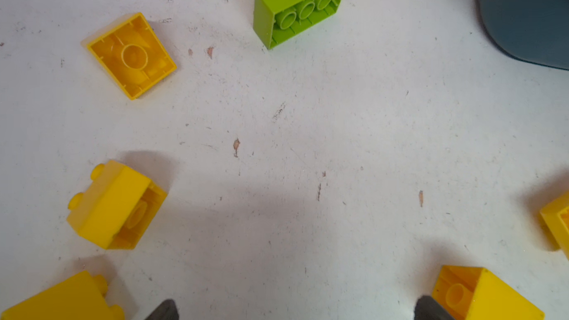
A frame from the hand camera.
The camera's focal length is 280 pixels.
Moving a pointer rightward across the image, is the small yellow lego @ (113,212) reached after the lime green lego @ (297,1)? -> no
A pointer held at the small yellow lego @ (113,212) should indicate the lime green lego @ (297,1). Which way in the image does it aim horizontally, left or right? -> right
